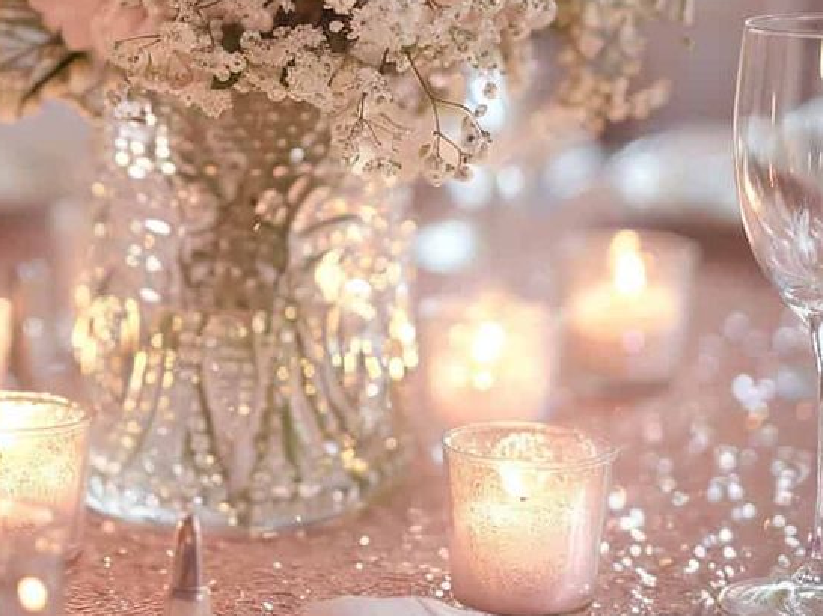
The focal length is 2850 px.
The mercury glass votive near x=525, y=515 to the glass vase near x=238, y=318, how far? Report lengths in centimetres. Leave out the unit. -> 15.9
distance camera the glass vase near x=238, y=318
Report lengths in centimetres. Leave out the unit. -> 106.5
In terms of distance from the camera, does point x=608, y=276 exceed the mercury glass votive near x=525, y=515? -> Yes.
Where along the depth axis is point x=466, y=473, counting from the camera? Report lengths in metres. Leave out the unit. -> 0.966
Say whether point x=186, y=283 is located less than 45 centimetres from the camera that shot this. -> No.
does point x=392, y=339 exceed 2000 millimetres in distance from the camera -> No.
